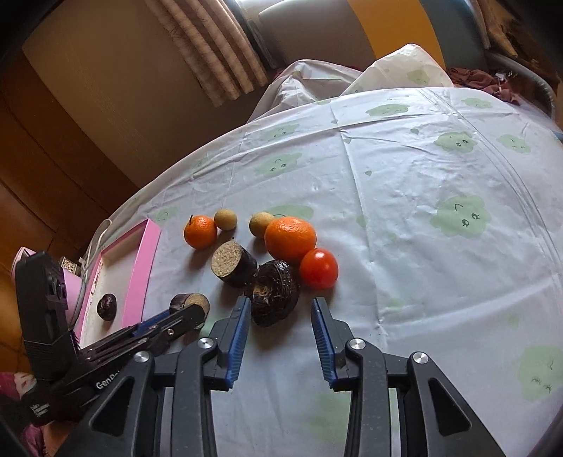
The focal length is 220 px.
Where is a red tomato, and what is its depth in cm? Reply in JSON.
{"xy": [318, 268], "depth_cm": 14.2}
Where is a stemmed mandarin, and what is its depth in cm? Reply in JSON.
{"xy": [200, 231], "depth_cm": 22.0}
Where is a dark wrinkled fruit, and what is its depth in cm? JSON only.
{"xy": [276, 295], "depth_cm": 14.0}
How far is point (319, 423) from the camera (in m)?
0.101
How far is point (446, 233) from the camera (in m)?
0.133
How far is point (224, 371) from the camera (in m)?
0.067
